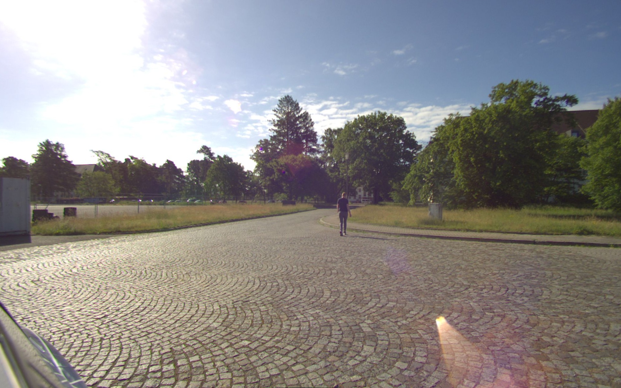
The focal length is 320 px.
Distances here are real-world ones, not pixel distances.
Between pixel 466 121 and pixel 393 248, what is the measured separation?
23.6m

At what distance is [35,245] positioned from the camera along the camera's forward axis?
39.4 feet

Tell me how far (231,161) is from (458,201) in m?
53.7

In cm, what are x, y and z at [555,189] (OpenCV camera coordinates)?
(3409, -41, 4399)

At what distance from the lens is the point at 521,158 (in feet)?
89.2

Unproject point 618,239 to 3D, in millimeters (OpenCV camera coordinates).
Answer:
(10944, 1591, 11298)

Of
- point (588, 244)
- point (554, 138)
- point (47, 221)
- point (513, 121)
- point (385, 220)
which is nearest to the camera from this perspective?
point (588, 244)

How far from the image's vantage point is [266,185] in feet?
225

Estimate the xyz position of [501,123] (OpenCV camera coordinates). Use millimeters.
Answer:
(19136, -6531, 31528)

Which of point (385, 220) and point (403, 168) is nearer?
point (385, 220)

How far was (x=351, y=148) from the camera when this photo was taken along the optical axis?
5742cm

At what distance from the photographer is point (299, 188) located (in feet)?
220

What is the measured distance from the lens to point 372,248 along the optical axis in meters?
10.5

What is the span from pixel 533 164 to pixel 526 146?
3.53 m

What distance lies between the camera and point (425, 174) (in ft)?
105

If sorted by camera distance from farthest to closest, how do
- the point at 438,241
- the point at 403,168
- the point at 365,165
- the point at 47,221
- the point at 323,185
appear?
the point at 323,185 → the point at 365,165 → the point at 403,168 → the point at 47,221 → the point at 438,241

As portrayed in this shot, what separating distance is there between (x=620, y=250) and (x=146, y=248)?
581 inches

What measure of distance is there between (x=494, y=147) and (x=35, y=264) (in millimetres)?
30600

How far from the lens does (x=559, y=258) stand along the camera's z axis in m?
8.49

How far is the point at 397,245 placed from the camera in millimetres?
11213

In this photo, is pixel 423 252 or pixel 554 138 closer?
pixel 423 252

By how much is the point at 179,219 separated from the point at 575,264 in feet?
66.1

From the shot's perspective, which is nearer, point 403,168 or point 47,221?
point 47,221
